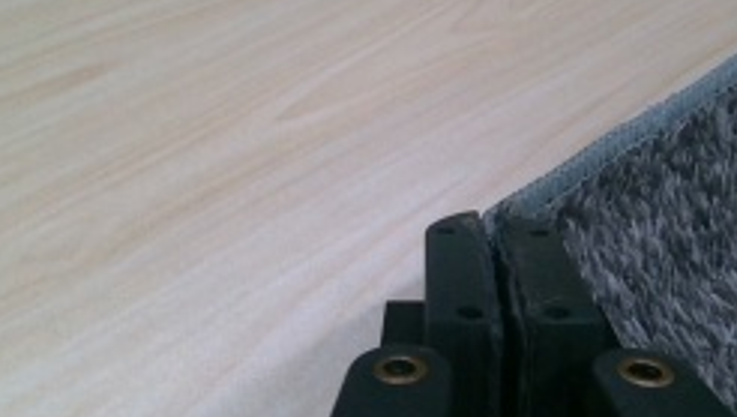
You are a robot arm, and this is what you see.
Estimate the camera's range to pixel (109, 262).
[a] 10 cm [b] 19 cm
[b]
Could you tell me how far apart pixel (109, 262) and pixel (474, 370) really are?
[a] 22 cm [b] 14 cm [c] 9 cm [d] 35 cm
[b]
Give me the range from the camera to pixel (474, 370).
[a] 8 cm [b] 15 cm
[a]
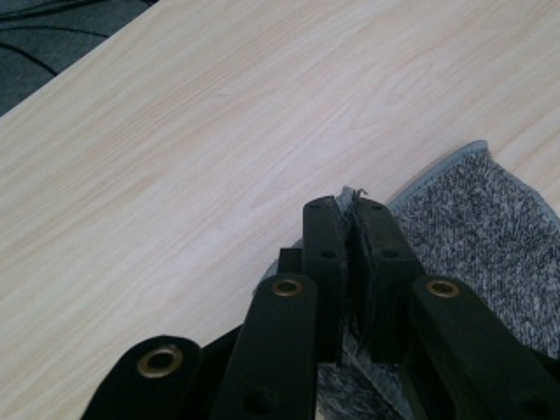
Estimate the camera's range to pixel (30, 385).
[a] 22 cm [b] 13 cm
[a]
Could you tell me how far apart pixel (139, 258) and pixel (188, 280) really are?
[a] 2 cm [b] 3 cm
[b]
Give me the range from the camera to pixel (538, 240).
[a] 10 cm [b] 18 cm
[b]
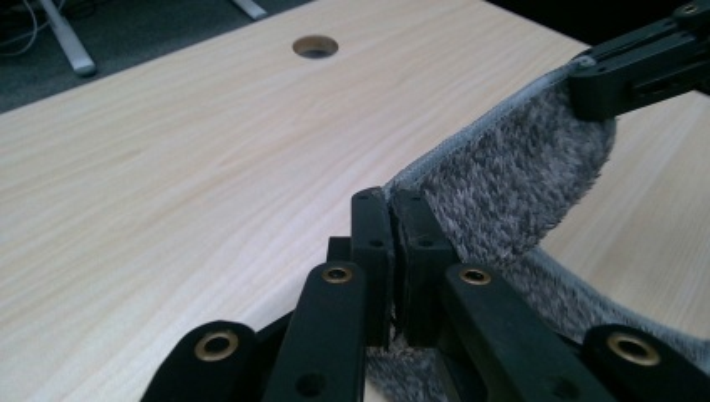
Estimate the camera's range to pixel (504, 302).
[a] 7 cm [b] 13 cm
[a]
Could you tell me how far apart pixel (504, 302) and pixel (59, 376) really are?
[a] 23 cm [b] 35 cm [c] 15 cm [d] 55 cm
[a]
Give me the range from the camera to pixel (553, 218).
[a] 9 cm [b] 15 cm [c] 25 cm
[b]
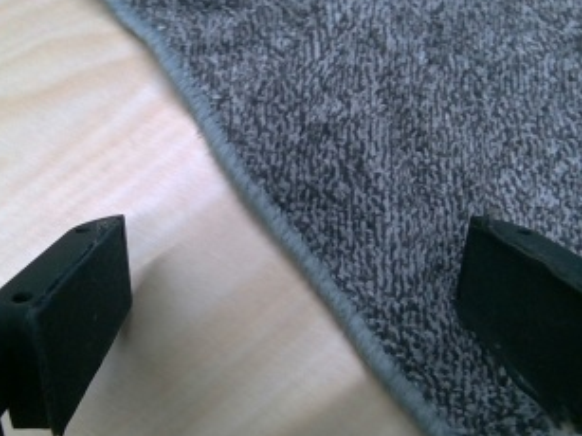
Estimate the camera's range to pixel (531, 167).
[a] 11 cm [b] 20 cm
[a]
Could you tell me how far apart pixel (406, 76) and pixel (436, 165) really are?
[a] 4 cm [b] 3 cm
[b]
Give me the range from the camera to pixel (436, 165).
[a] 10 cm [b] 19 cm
[a]
